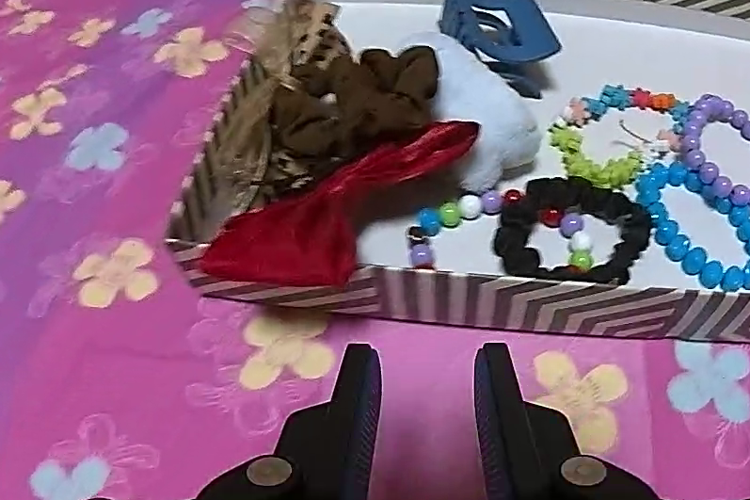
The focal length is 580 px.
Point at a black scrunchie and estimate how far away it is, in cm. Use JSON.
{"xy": [572, 194], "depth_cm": 23.0}
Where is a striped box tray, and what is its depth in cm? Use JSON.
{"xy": [217, 189], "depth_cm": 22.5}
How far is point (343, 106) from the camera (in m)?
0.23
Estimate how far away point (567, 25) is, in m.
0.33
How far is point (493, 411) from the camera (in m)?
0.10
